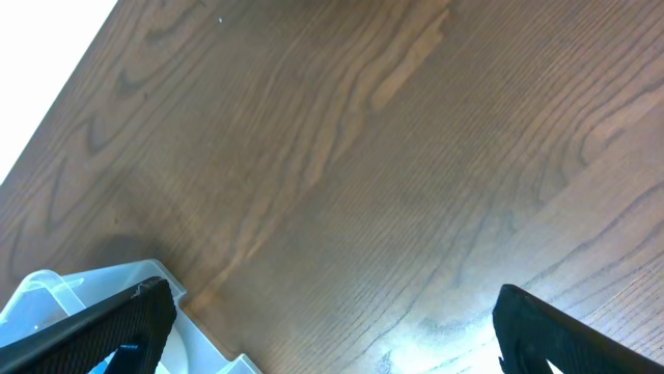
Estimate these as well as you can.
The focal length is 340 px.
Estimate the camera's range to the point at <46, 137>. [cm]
47.0 cm.
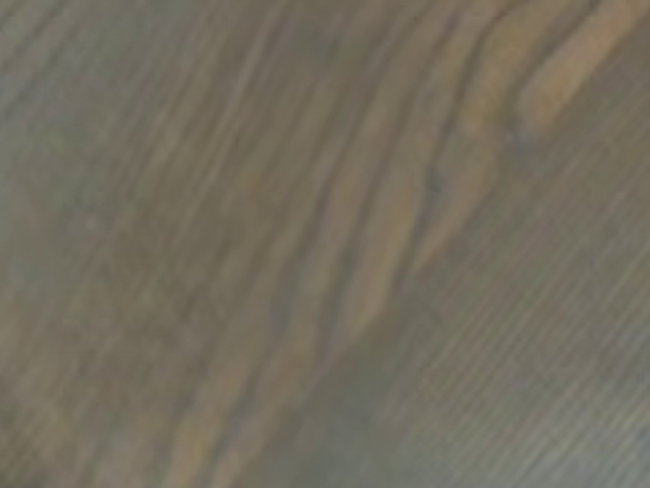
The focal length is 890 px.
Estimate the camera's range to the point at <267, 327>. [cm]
38.5 cm.
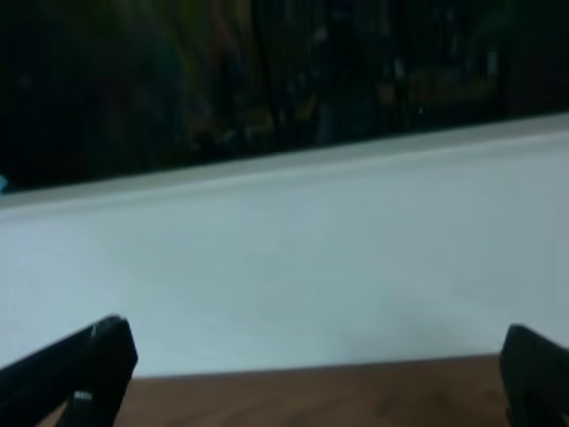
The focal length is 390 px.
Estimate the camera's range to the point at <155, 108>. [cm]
53.0 cm.
